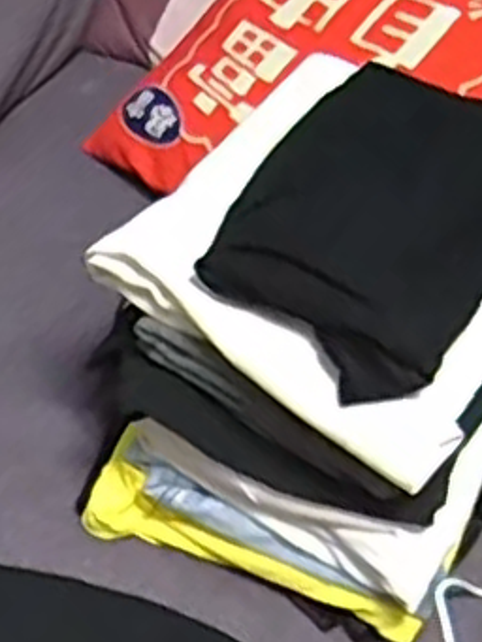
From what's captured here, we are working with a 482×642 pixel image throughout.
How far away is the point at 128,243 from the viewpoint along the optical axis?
0.63 m

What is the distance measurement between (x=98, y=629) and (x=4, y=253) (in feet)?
1.29

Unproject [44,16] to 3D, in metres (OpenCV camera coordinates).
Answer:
(-0.196, -0.304, 1.055)

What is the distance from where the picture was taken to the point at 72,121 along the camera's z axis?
3.386 feet

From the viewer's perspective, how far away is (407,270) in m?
0.60

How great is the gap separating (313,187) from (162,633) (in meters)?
0.28

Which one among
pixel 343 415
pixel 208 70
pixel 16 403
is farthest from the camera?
pixel 208 70

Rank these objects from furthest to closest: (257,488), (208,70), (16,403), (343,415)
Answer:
(208,70)
(16,403)
(257,488)
(343,415)

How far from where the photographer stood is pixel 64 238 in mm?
931

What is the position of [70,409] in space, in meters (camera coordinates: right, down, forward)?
(-0.129, 0.067, 0.810)

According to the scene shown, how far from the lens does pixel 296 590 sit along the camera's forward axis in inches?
26.86

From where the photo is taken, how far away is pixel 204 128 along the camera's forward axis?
91.7 cm

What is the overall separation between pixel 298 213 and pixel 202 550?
0.23 metres

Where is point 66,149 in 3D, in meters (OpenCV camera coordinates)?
(-0.164, -0.161, 1.002)

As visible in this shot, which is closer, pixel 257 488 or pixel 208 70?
pixel 257 488

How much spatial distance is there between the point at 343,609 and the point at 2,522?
0.756 ft

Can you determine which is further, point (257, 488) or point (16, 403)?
point (16, 403)

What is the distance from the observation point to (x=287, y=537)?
0.67 m

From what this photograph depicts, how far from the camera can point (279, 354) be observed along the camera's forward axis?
0.59m

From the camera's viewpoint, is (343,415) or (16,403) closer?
(343,415)

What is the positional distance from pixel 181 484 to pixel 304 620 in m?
0.11

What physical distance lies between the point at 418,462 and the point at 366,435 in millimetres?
30

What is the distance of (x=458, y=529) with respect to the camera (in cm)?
67.9
